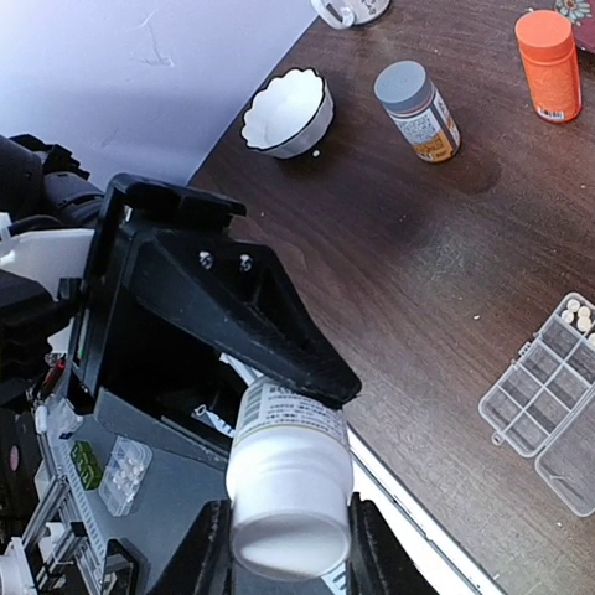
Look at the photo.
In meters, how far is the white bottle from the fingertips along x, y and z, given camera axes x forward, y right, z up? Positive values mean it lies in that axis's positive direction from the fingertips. (-0.006, 0.000, 0.014)
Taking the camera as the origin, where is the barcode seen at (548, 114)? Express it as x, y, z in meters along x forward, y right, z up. (0.332, 0.261, 0.177)
